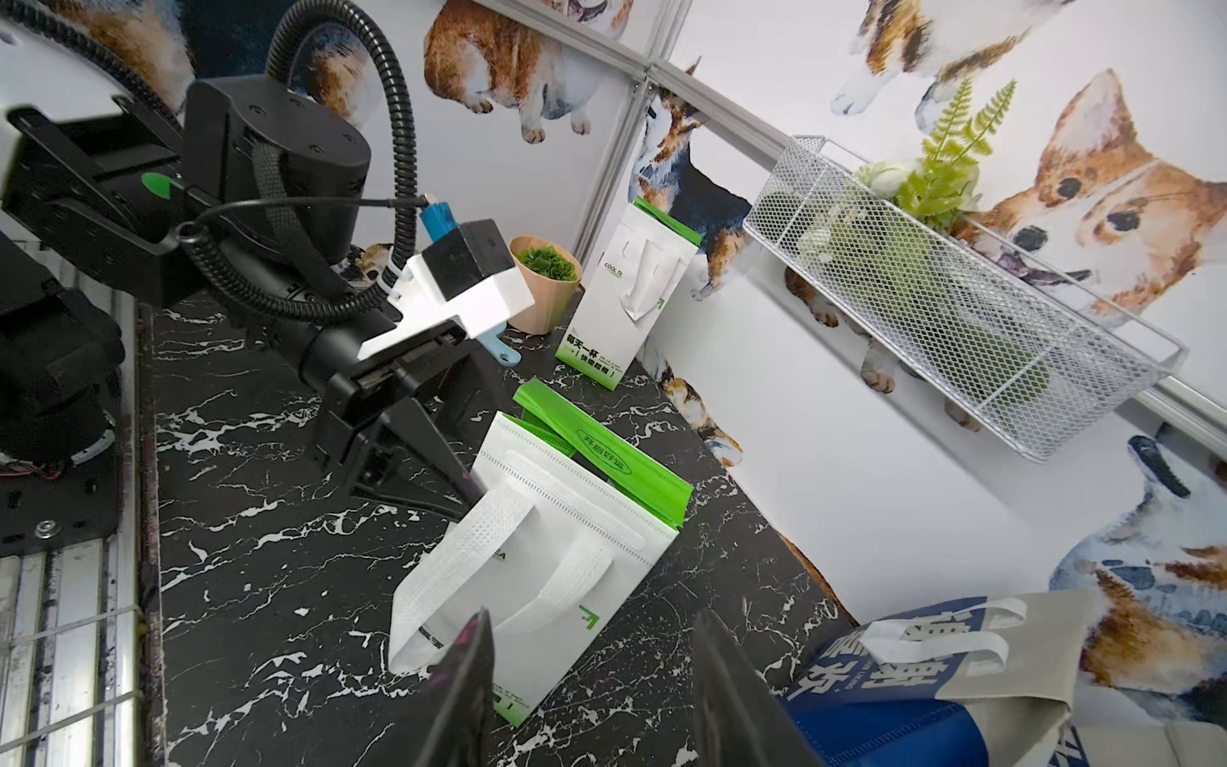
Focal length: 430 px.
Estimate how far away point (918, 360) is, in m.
0.445
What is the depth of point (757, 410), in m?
0.714
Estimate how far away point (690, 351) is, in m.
0.805
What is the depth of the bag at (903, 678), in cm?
36.8
